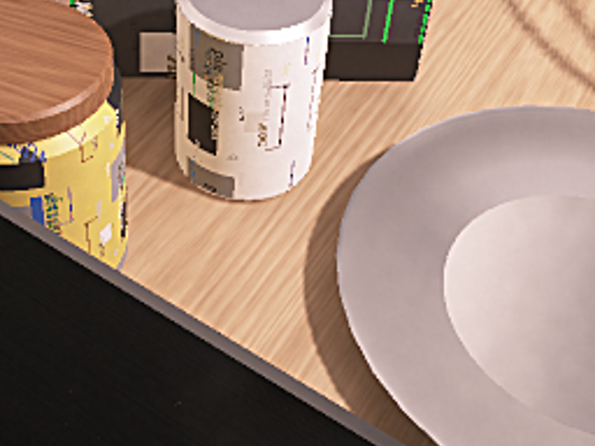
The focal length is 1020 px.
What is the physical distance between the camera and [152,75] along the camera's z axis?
594mm

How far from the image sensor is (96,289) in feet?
0.929

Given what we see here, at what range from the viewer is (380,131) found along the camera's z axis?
1.913 ft

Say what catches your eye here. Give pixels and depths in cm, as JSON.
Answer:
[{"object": "jar", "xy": [29, 114], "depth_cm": 38.4}, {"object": "can", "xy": [249, 73], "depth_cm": 46.8}]

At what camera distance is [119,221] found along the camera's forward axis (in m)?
0.466

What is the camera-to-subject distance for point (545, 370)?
1.564ft
